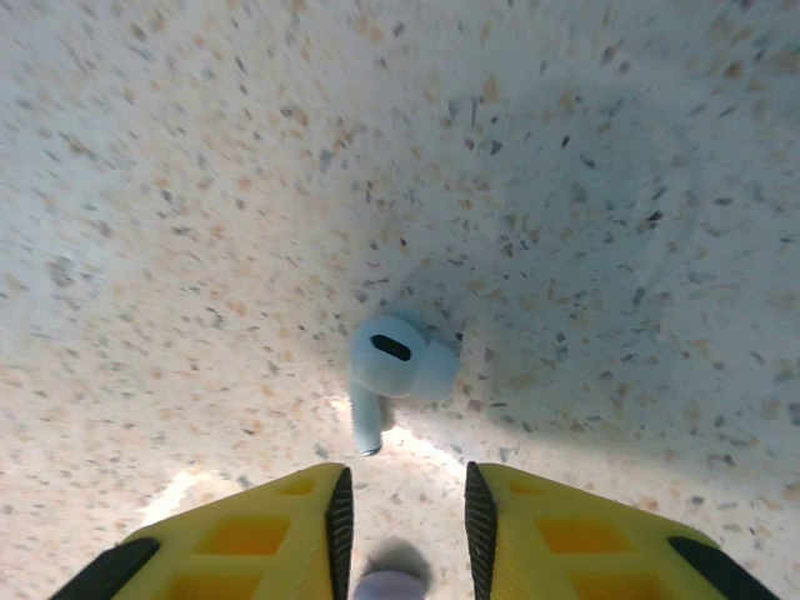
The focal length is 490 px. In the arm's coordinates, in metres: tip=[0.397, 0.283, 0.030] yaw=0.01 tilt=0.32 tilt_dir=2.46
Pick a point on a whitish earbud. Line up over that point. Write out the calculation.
Whitish earbud: pixel (393, 361)
Spot straight below the gripper: (428, 438)
Gap right in the picture ≈ -0.005 m
Gap up in the picture ≈ 0.023 m
Picture right, in the arm's axes = (cos(yaw), sin(yaw)) = (cos(0.01), sin(0.01)) = (1.000, 0.010)
Picture up, in the arm's axes = (-sin(yaw), cos(yaw)) = (-0.010, 1.000)
Move = gap right × picture right + gap up × picture up = -0.005 × (1.000, 0.010) + 0.023 × (-0.010, 1.000) = (-0.005, 0.023) m
Target = tip + move = (0.397, 0.283) + (-0.005, 0.023) = (0.392, 0.306) m
Length of the move = √((-0.005)² + 0.023²) = 0.024 m
Lined up before the move (within 0.02 m)? 0.024 ≥ 0.02, so no
